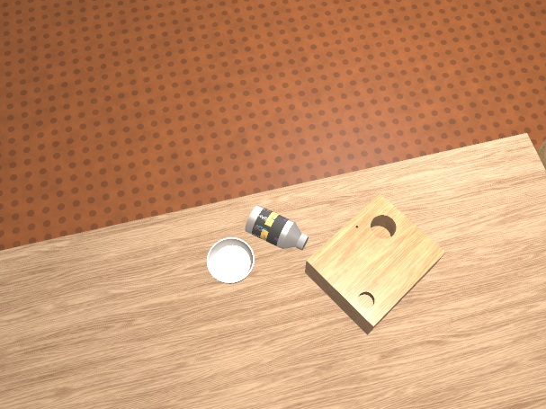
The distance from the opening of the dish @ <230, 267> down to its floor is 0.020 metres.
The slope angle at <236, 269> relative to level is 0 deg.
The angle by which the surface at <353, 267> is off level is 0 deg.
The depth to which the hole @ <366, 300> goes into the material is 0.019 metres.
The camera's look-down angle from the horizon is 66 deg.
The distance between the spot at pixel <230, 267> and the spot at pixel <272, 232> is 0.108 metres.
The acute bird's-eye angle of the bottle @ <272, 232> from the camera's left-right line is 27 deg.
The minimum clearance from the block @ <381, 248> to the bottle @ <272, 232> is 0.030 metres.
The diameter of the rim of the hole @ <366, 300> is 0.030 metres.
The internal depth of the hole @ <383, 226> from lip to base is 0.056 metres.
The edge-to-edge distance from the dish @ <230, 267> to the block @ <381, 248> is 0.097 metres.
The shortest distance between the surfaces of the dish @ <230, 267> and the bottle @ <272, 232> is 0.018 metres.
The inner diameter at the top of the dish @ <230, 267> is 0.085 metres.
